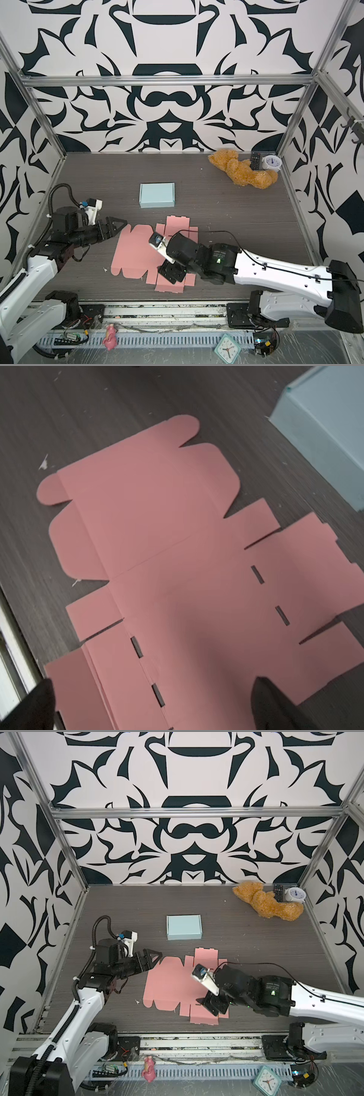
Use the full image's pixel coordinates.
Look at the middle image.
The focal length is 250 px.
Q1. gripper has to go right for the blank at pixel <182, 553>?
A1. yes

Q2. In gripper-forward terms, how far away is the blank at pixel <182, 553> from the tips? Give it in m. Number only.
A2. 0.181

